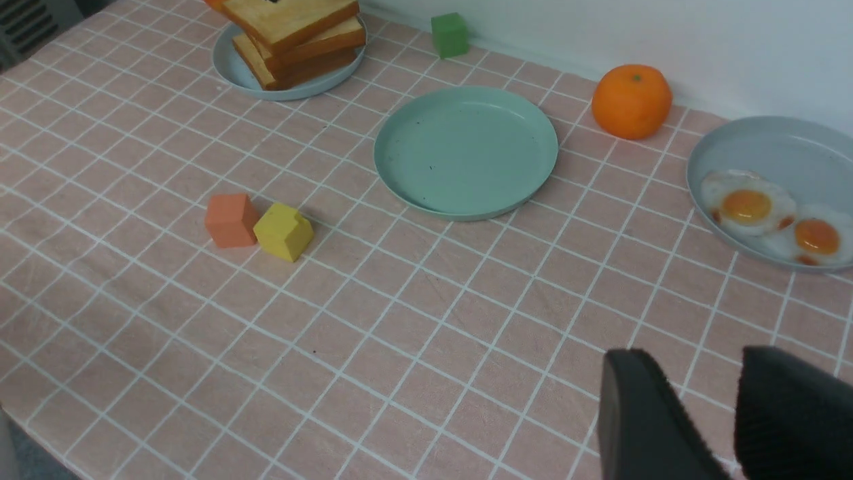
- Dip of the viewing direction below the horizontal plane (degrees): 51
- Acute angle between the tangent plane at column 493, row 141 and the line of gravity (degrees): 90
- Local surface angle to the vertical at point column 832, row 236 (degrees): 80
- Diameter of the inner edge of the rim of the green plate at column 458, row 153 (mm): 167
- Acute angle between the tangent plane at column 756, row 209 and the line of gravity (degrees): 86
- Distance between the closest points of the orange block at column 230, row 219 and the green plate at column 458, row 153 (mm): 124
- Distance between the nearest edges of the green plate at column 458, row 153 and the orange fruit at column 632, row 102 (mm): 42
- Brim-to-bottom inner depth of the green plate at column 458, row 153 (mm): 13
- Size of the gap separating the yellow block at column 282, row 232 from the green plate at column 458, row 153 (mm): 89
